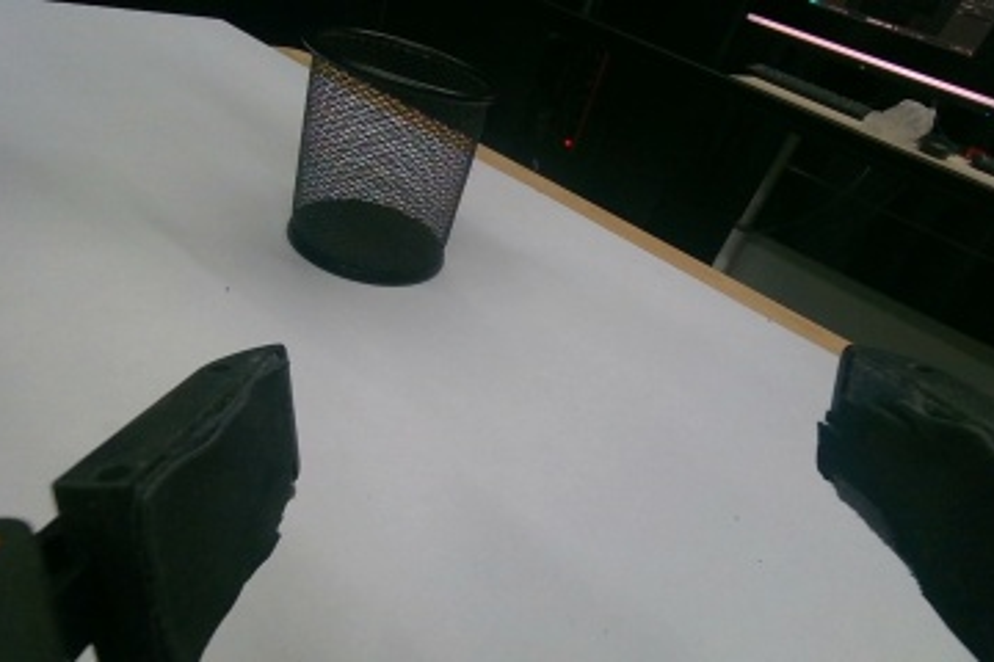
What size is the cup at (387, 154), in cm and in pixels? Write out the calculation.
True span ~ 12.7 cm
Opposite edges: (370, 283), (404, 40)
Span in the image = sqrt((404 - 370)**2 + (283 - 40)**2) = 245 px
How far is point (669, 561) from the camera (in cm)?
20.6
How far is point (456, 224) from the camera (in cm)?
38.3
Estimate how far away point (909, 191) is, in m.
1.479
